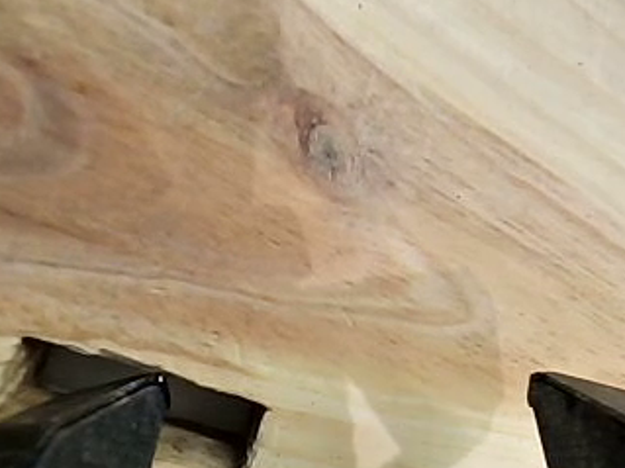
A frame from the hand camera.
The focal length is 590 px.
What distance is the seat board at column 334, row 153 from the camera at?
1. 12 centimetres 2. 6 centimetres

1.

Checking: how far is the spot at pixel column 361, row 245 from my camera right now?
1. 11 centimetres 2. 22 centimetres 3. 6 centimetres

1.

I'm wondering how far the spot at pixel column 504, row 347 is from the seat board at column 334, row 153.
1. 3 centimetres 2. 2 centimetres 3. 1 centimetre 4. 5 centimetres

4.

5 centimetres — is the spot at pixel column 410, row 326 closer than that to the camera?
1. No 2. Yes

1.

I want to know how far the spot at pixel column 271, row 34 is from the camera.
1. 6 centimetres 2. 12 centimetres

2.

What distance separates the spot at pixel column 504, row 347 from the camera?
1. 36 centimetres 2. 12 centimetres 3. 21 centimetres

2.

